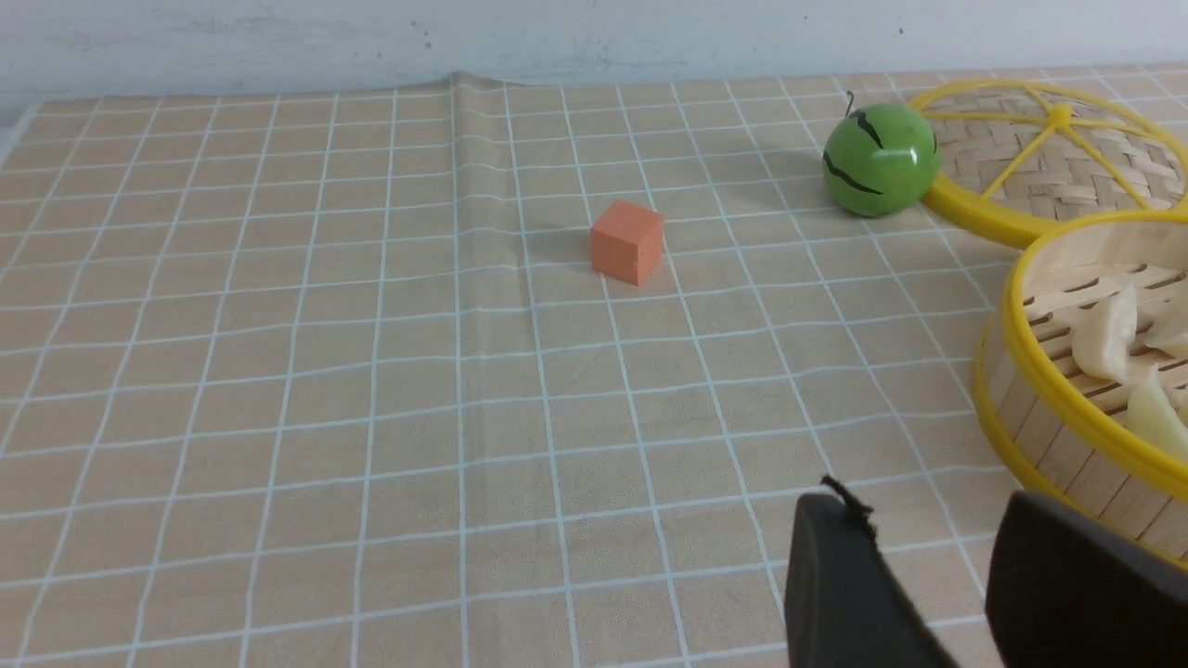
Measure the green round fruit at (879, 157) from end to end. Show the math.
Physical size ≈ 7.3 cm
Edges: (866, 107), (895, 212)
Apparent size = √((895 − 866)² + (212 − 107)²) = 109 px
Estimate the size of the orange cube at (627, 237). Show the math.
Physical size ≈ 4.7 cm
Edges: (613, 276), (639, 206)
Apparent size = √((639 − 613)² + (276 − 206)²) = 75 px
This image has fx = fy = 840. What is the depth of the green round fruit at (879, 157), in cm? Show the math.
Distance = focal length × physical size ÷ apparent size = 840 × 7.3 ÷ 109 = 56.3 cm
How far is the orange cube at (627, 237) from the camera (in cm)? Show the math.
Distance = focal length × physical size ÷ apparent size = 840 × 4.7 ÷ 75 = 52.6 cm
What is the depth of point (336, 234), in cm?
57.4
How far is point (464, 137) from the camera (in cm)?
65.3
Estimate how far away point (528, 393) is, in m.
0.471
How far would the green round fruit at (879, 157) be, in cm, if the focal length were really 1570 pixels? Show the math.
Distance = focal length × physical size ÷ apparent size = 1570 × 7.3 ÷ 109 = 105.1 cm
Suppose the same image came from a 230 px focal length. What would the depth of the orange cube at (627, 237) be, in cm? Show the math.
Distance = focal length × physical size ÷ apparent size = 230 × 4.7 ÷ 75 = 14.4 cm
